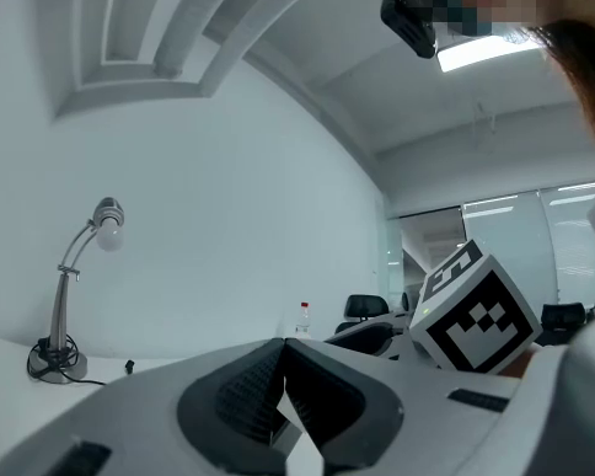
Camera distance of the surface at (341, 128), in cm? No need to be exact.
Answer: approximately 205 centimeters
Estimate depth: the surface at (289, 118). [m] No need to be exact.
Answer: approximately 1.14 meters
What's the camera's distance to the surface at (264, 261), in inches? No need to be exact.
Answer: approximately 33 inches
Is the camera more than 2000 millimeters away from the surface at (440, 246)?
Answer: yes
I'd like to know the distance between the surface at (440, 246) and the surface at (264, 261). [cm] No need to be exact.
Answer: approximately 527 centimeters
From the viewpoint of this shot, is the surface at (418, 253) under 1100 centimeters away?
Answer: yes
